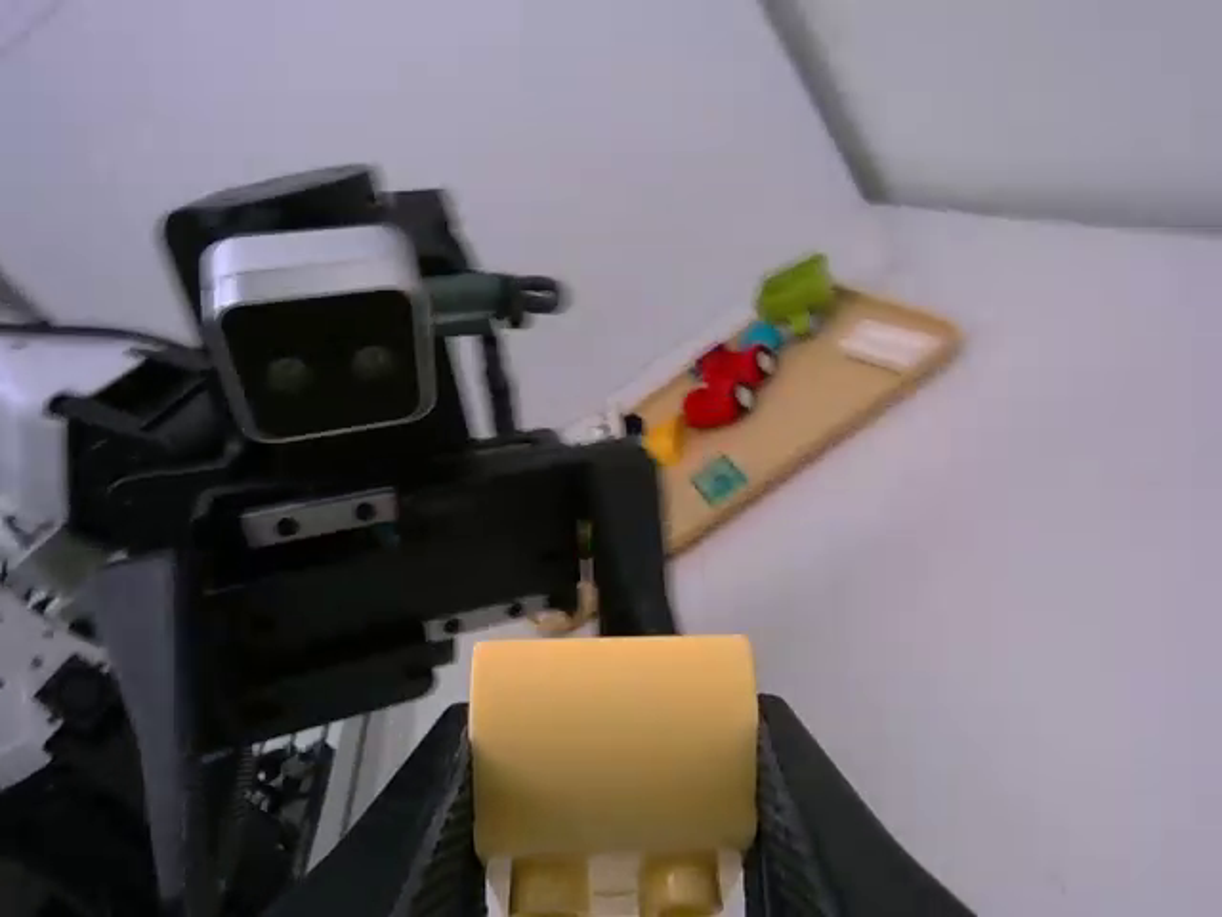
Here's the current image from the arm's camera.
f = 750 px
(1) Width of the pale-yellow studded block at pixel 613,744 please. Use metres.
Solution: 0.030
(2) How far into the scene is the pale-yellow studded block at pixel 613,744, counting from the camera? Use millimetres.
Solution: 80
